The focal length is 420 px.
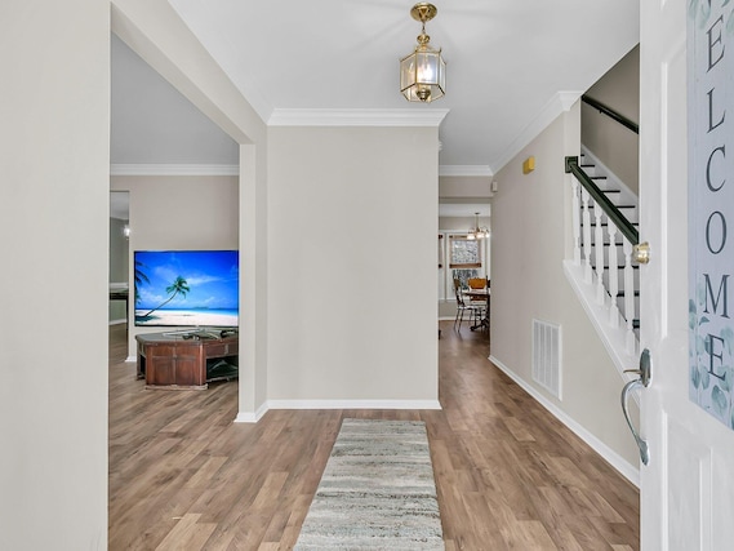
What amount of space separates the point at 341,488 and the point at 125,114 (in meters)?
3.59

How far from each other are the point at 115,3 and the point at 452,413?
3351 mm

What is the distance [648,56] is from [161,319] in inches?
223

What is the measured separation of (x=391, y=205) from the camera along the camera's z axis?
368 centimetres

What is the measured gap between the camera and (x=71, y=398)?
1.41 metres

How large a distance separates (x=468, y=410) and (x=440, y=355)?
2.42m

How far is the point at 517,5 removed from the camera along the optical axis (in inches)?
88.1

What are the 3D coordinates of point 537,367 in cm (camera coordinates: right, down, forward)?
(157, 84, 387)

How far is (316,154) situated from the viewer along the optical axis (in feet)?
12.1

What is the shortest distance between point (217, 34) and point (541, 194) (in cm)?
284

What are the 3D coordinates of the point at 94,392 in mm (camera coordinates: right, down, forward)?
(-963, 416, 1518)

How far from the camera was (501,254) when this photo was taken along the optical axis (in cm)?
502

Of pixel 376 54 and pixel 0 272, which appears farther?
pixel 376 54

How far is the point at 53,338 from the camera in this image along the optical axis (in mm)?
1331

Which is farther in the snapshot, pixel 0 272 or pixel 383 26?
pixel 383 26

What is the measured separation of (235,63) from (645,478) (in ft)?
9.88

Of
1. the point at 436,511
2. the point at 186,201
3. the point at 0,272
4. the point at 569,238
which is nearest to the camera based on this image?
the point at 0,272

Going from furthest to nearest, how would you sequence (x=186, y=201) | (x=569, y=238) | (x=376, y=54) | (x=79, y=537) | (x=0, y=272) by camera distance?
(x=186, y=201) → (x=569, y=238) → (x=376, y=54) → (x=79, y=537) → (x=0, y=272)

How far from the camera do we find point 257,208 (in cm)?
347

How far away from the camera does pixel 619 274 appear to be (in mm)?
3317

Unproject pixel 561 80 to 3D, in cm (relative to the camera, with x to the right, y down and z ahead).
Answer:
(142, -141, 305)

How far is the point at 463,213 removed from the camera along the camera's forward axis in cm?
999
